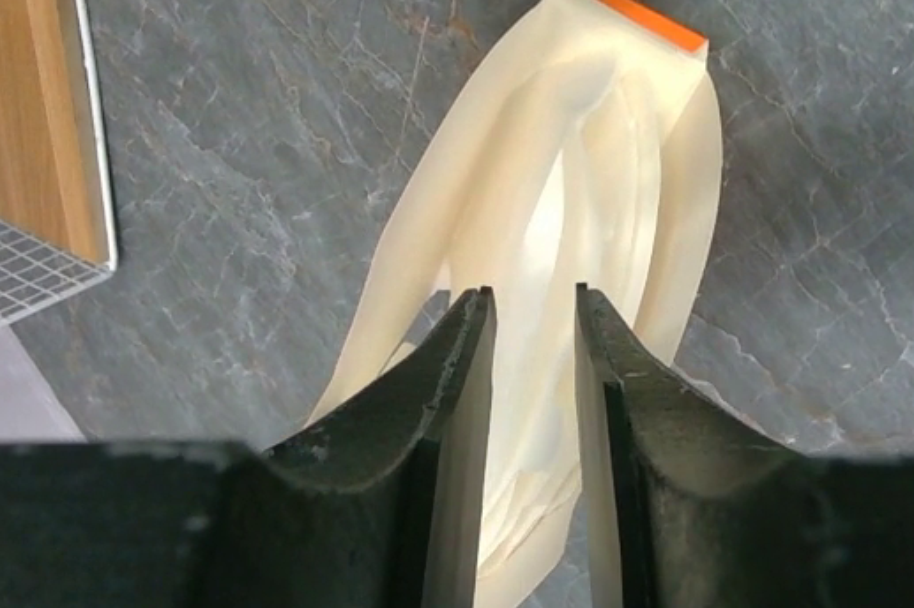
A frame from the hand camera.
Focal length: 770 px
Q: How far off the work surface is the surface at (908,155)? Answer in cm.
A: The surface at (908,155) is 0.0 centimetres above the work surface.
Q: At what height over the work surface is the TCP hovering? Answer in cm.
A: To bring its tips level with the work surface, the hand must descend 10.7 centimetres.
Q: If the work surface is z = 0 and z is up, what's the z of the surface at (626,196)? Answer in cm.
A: Measured up from the work surface, the surface at (626,196) is at 4.7 centimetres.
